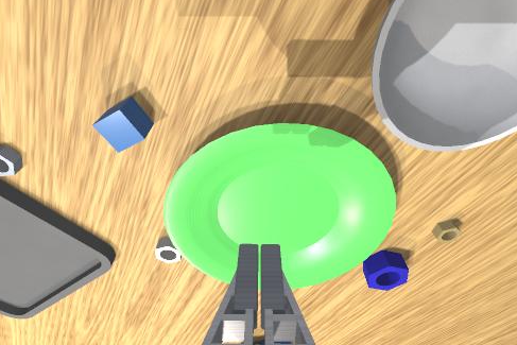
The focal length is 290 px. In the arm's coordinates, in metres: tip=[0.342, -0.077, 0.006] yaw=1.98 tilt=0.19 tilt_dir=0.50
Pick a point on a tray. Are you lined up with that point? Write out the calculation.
Tray: at (38, 254)
Where the gripper would land: (258, 160)
Gap right in the picture ≈ -0.179 m
Gap up in the picture ≈ -0.093 m
Picture right, in the arm's axes = (cos(yaw), sin(yaw)) = (cos(1.98), sin(1.98)) = (-0.398, 0.917)
Picture up, in the arm's axes = (-sin(yaw), cos(yaw)) = (-0.917, -0.398)
Move = gap right · picture right + gap up · picture up = -0.179 · (-0.398, 0.917) + (-0.093) · (-0.917, -0.398) = (0.157, -0.127) m
New position = tip + move = (0.342, -0.077) + (0.157, -0.127) = (0.499, -0.204) m
Length of the move = √(0.157² + (-0.127)²) = 0.202 m
Lined up (within 0.02 m)? 0.202 ≥ 0.02, so no
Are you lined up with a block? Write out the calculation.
Block: at (124, 124)
Where the gripper would land: (258, 160)
Gap right in the picture ≈ -0.068 m
Gap up in the picture ≈ 0.029 m
Picture right, in the arm's axes = (cos(yaw), sin(yaw)) = (cos(1.98), sin(1.98)) = (-0.398, 0.917)
Picture up, in the arm's axes = (-sin(yaw), cos(yaw)) = (-0.917, -0.398)
Move = gap right · picture right + gap up · picture up = -0.068 · (-0.398, 0.917) + 0.029 · (-0.917, -0.398) = (0.000, -0.074) m
New position = tip + move = (0.342, -0.077) + (0.000, -0.074) = (0.342, -0.151) m
Length of the move = √(0.000² + (-0.074)²) = 0.074 m
Lined up (within 0.02 m)? 0.074 ≥ 0.02, so no
